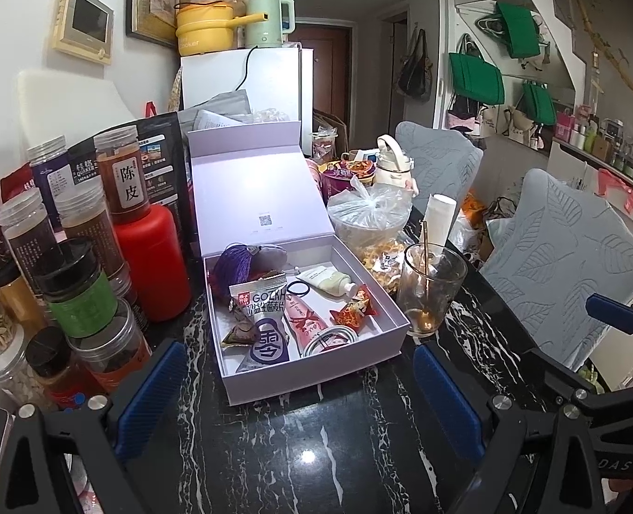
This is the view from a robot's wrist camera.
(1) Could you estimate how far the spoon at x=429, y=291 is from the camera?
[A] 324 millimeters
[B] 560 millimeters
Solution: A
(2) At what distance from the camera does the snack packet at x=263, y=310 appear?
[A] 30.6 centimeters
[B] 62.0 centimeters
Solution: A
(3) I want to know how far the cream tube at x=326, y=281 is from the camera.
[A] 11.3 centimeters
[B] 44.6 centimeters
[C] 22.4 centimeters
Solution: B
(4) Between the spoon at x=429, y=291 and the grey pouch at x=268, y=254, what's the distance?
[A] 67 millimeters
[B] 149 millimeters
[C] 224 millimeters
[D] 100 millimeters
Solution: C
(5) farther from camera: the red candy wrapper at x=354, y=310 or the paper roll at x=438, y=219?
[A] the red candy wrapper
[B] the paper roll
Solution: B
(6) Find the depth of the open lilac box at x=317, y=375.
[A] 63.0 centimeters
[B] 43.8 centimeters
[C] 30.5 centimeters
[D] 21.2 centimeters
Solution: C
